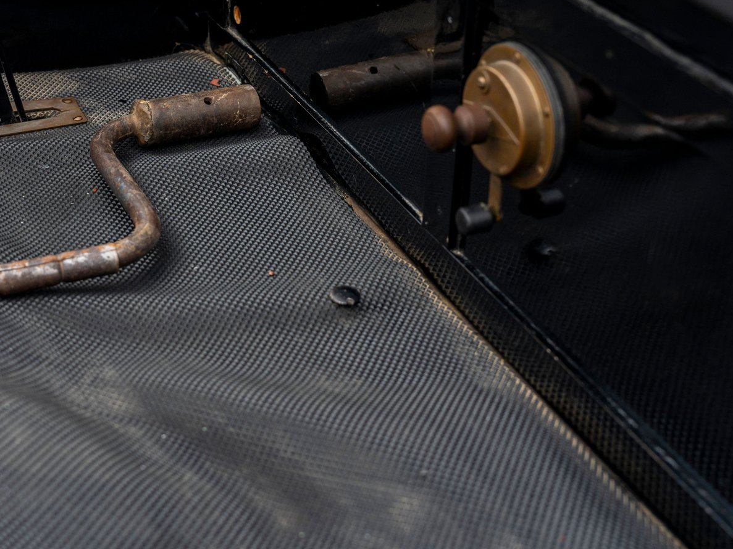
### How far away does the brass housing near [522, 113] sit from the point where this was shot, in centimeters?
Looks like 105.4 centimeters.

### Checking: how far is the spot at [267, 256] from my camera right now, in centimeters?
Estimated at 130.5 centimeters.

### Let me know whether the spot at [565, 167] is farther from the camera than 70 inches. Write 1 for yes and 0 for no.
0

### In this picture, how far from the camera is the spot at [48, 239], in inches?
Looks like 51.7 inches.

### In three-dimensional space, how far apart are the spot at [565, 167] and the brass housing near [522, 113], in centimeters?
Estimated: 4.9 centimeters.

